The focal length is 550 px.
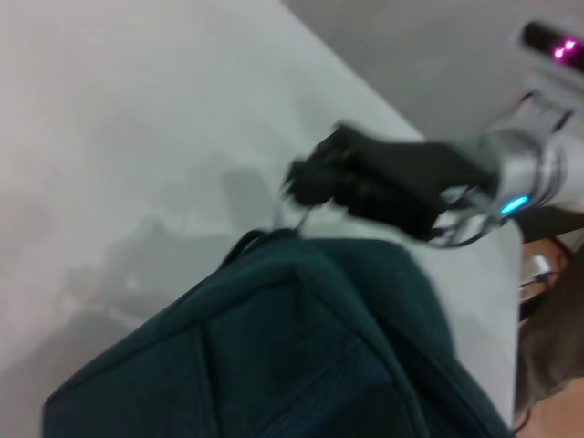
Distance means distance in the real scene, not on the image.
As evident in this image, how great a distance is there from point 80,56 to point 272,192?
0.199 meters

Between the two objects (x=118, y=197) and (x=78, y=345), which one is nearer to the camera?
(x=78, y=345)

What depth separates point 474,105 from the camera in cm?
164.4

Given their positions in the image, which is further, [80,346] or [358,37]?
[358,37]

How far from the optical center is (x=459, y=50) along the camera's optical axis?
5.118 ft

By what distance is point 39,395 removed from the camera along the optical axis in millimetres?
303

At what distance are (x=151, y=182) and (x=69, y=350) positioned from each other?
0.152 meters

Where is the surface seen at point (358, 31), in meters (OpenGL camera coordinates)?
(0.208, 0.549, -1.609)

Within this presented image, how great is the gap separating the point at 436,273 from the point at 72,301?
39.4 cm

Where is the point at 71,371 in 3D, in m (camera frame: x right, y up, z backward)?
(-0.122, -0.086, -0.320)

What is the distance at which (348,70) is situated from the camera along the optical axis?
74.7cm

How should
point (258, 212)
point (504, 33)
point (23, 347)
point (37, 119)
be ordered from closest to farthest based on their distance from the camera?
point (23, 347) < point (37, 119) < point (258, 212) < point (504, 33)

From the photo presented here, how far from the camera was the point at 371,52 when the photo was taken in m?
1.635

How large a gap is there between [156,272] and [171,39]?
27.1 centimetres

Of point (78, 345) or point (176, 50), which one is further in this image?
point (176, 50)

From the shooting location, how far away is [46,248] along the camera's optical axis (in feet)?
1.158

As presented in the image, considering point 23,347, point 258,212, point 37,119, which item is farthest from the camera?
point 258,212

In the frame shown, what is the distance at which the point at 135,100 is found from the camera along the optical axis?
475mm

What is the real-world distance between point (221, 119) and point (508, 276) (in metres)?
0.410

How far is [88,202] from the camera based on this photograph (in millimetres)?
390

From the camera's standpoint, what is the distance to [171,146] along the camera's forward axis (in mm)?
469

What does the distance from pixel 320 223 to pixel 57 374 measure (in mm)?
283

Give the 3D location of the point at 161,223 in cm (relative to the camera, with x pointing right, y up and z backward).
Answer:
(-9.4, -0.1, -41.7)
